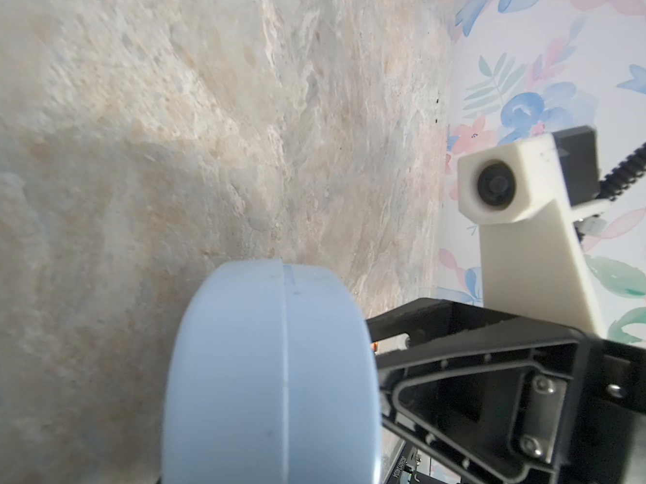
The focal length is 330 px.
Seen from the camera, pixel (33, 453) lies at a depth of 7 cm.
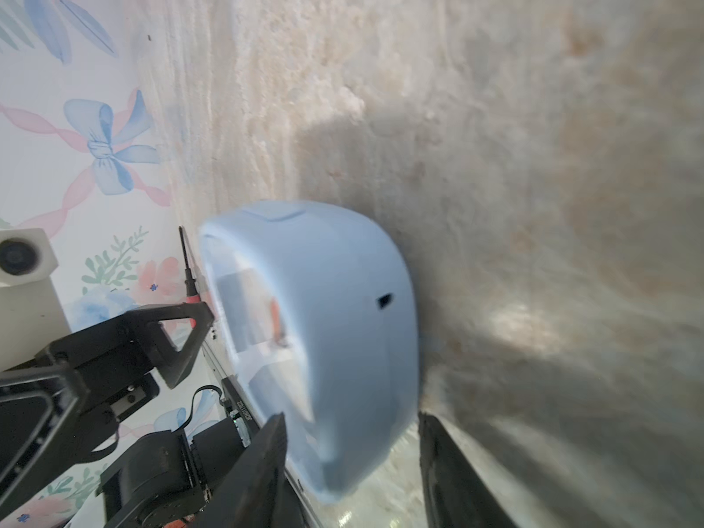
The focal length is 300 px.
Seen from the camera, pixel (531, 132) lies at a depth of 6 cm.
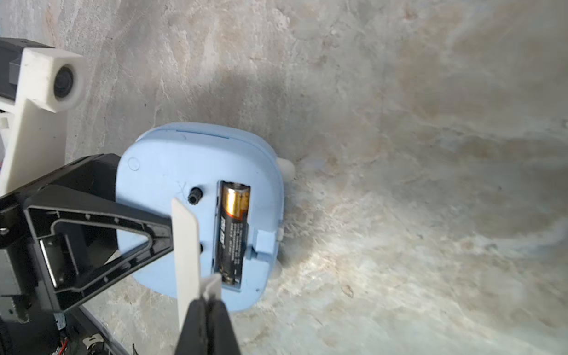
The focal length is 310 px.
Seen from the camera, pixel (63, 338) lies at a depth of 33 cm.
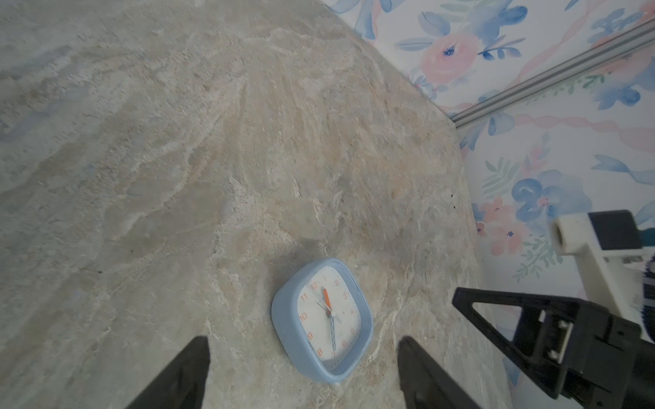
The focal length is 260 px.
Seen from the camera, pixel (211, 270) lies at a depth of 22 cm.
